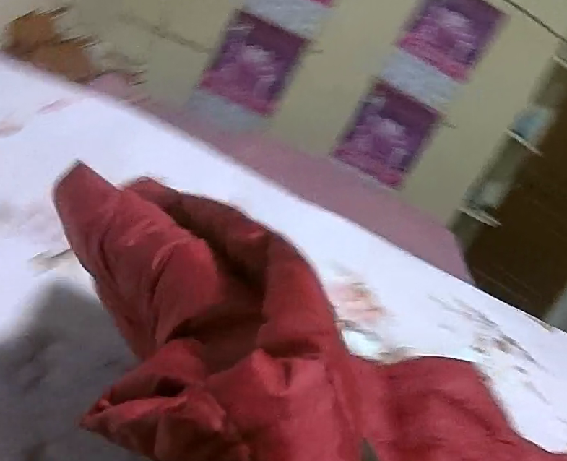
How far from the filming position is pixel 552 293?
331.6 centimetres

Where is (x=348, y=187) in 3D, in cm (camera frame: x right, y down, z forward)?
(24.8, -16.8, 207.3)

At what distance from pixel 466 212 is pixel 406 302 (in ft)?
7.655

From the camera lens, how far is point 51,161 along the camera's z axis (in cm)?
52.2

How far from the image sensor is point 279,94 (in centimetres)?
254.8

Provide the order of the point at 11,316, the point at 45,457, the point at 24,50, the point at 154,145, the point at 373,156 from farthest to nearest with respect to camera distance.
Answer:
the point at 373,156 > the point at 24,50 > the point at 154,145 > the point at 11,316 > the point at 45,457

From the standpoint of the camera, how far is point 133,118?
749 mm

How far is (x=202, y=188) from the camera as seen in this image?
0.658m

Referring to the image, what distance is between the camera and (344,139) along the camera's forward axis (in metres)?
2.612

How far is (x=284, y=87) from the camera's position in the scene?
2.534 meters

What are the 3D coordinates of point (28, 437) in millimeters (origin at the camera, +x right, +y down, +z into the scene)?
(-130, 98, 234)

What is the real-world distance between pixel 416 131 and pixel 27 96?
2.192 metres

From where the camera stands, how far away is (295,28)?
243.4 cm

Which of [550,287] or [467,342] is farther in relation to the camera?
[550,287]

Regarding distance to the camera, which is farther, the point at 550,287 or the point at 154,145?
the point at 550,287

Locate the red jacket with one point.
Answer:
(218, 351)

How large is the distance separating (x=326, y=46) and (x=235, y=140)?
2.750ft

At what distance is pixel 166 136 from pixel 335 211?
1.046 metres
